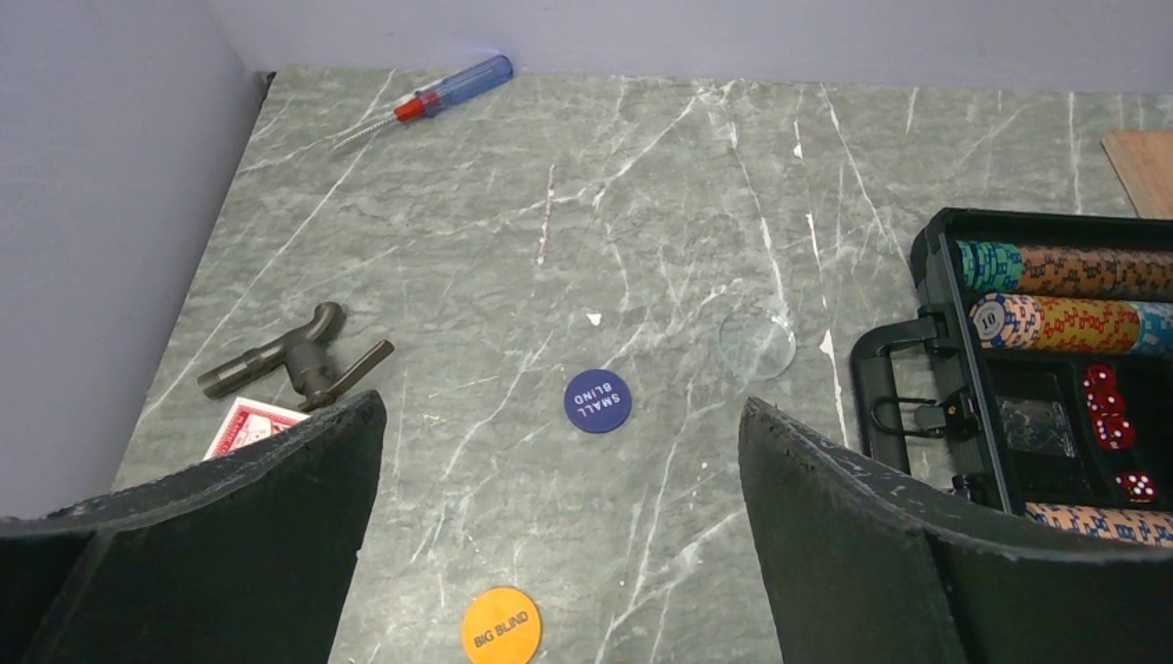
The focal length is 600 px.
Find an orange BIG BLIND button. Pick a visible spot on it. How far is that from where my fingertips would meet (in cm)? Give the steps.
Where the fingertips would meet: pixel (560, 406), depth ≈ 14.9 cm
Orange BIG BLIND button: pixel (502, 621), depth ≈ 36.5 cm
Forward = object depth − fingertip depth = 36.5 − 14.9 = 21.6 cm
Right of the fingertips ≈ -4.4 cm
Down from the fingertips ≈ 15.8 cm
Total distance = √(forward² + right² + down²) = √(21.6² + (-4.4)² + 15.8²) = 27.1 cm
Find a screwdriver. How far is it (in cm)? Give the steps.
Pixel: (486, 75)
Edges: (336, 144), (511, 64)
Size in the image = √((511 − 336)² + (144 − 64)²) = 192 px
Real size ≈ 18.0 cm
Depth = focal length × real size ÷ size in the image = 600 × 18.0 ÷ 192 = 56.2 cm
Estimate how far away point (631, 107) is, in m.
0.562
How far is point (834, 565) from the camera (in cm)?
9.1
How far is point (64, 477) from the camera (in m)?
0.389
